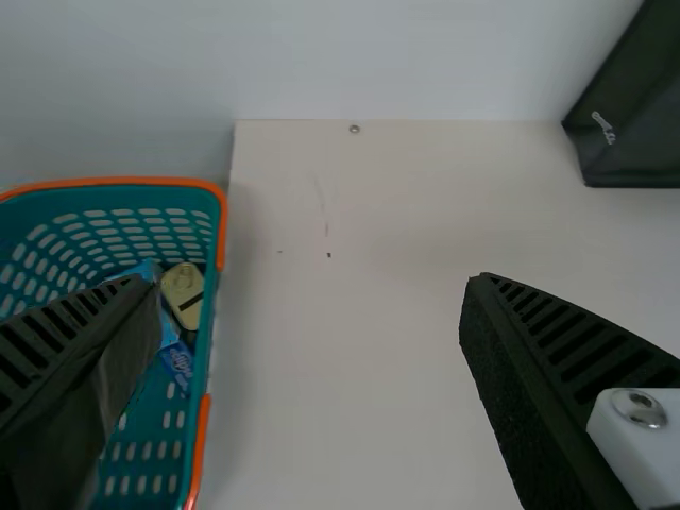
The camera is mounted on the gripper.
- the blue packet at (177, 360)–the spot at pixel (167, 150) distance: 0.319 m.
- depth of the blue packet at (177, 360): 0.541 m.
- the spot at pixel (172, 336) depth from viewpoint: 0.538 m.
- the basket at (208, 307) to the spot at pixel (356, 20) straight line: 0.361 m.
